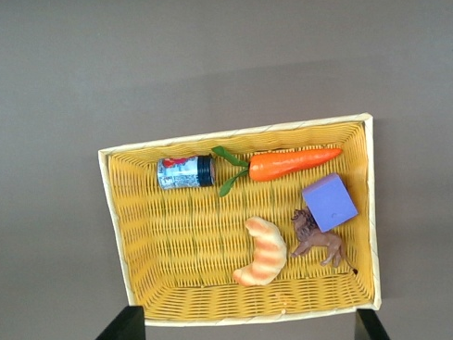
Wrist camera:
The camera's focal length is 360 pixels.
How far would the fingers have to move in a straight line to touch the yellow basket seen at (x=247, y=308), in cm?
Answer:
42
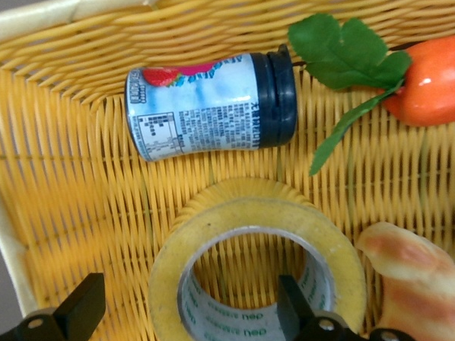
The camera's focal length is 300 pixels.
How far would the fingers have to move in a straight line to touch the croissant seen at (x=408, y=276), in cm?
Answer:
12
